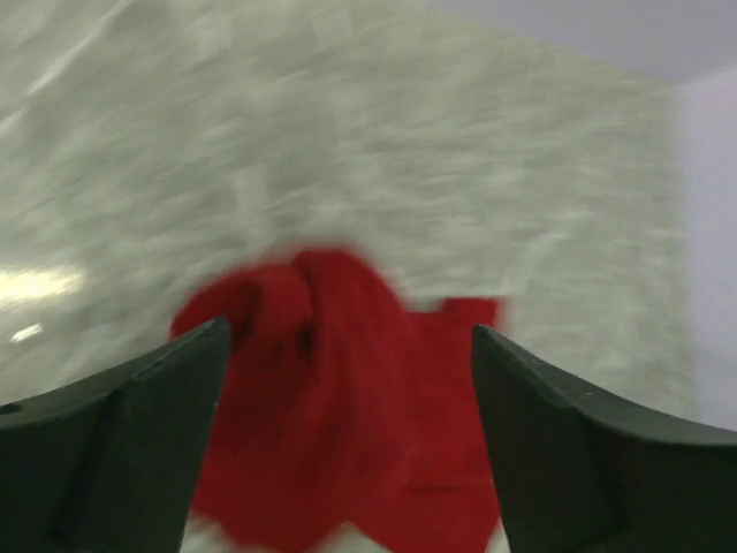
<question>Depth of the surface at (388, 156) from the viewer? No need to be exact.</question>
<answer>39cm</answer>
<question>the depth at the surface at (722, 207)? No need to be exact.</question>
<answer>64cm</answer>
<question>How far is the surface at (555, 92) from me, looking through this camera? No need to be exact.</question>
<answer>51cm</answer>
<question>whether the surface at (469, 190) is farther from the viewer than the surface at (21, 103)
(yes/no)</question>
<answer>yes</answer>
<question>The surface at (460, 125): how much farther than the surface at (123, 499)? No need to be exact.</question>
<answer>35cm</answer>
